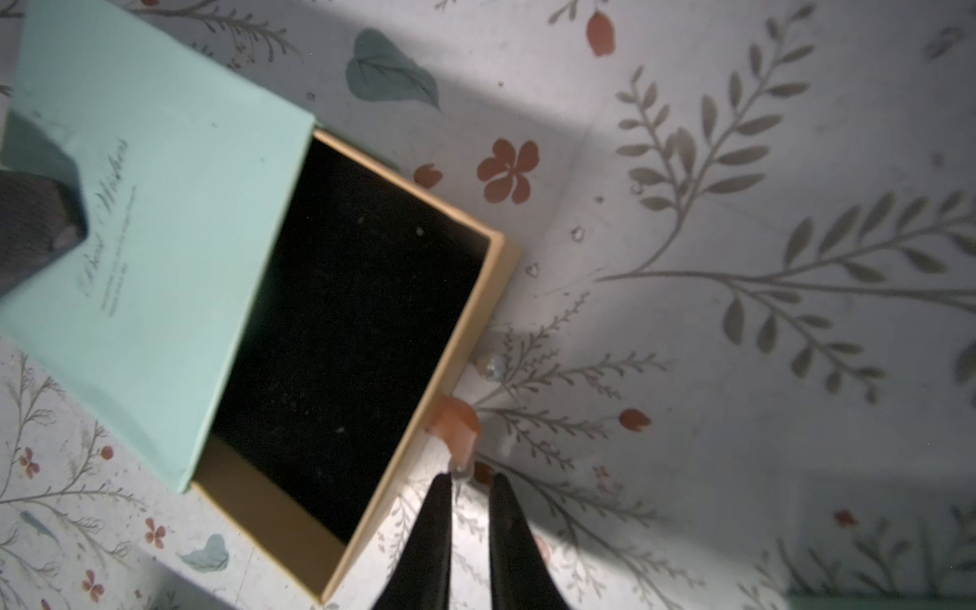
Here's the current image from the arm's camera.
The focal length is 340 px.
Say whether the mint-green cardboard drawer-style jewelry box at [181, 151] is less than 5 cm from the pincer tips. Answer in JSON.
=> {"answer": false}
